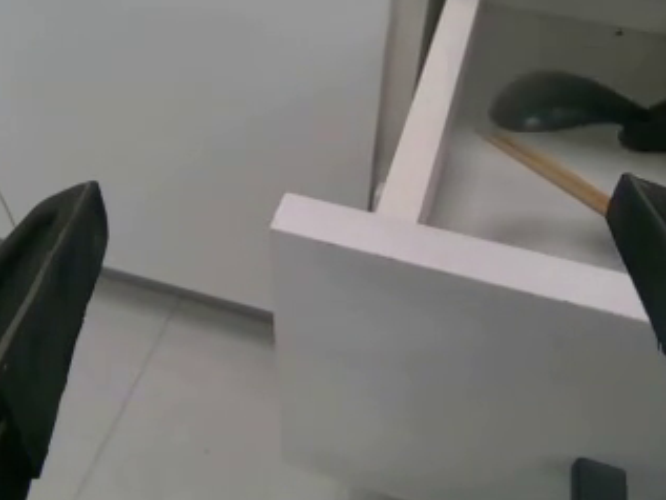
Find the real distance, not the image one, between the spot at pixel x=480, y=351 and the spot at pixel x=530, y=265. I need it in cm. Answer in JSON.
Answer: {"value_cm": 4.4}
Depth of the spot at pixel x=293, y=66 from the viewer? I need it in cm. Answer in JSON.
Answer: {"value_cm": 44.6}
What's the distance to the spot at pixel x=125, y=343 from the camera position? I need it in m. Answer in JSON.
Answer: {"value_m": 0.721}
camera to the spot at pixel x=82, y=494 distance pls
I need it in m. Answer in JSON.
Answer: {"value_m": 0.632}
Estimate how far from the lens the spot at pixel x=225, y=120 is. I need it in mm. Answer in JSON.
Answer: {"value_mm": 497}
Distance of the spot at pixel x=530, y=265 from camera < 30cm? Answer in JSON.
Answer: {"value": true}
